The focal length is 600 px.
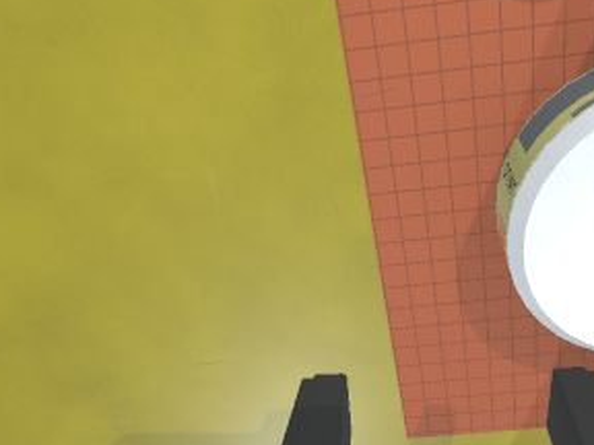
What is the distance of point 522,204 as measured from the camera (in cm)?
15.6

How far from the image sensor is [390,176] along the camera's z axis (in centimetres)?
19.5

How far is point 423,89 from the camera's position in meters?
0.182

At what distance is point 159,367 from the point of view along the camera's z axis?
0.246 m

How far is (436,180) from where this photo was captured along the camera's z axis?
19.3 centimetres

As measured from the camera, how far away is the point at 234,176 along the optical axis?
8.10 inches

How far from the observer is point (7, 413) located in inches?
10.60
